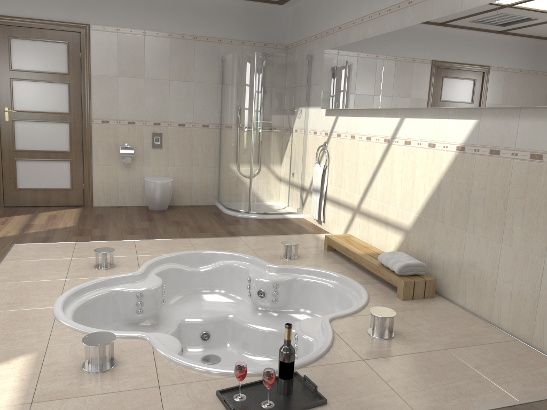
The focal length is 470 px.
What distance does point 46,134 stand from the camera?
18.2 ft

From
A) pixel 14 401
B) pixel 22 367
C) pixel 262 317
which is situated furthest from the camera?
pixel 262 317

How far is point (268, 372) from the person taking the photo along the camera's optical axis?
1942 millimetres

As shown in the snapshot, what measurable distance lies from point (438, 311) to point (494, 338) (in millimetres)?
414

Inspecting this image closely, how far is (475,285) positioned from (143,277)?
230 cm

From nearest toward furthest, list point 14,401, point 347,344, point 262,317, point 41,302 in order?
point 14,401 < point 347,344 < point 41,302 < point 262,317

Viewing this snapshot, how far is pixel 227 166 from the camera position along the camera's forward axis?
19.0 ft

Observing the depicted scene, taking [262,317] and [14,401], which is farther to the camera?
[262,317]

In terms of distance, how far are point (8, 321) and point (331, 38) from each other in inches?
156

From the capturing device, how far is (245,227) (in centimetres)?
511

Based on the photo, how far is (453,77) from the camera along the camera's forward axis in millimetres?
3082

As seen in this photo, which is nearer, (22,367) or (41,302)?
(22,367)

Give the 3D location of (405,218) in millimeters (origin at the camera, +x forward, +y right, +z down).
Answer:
(3754, 1044, 108)

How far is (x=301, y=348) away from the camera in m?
2.76

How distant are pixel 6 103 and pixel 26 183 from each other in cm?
92

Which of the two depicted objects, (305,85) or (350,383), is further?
(305,85)

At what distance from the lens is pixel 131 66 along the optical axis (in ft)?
18.6

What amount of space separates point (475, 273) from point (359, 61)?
85.9 inches

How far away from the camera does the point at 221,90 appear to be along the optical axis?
6.06m

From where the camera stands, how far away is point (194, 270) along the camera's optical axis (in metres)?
4.02

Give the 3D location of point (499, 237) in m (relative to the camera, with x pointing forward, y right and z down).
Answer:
(2.84, 1.35, 0.19)

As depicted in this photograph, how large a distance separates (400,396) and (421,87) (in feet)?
7.24

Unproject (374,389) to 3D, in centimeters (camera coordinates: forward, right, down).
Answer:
(212, 45, 83)
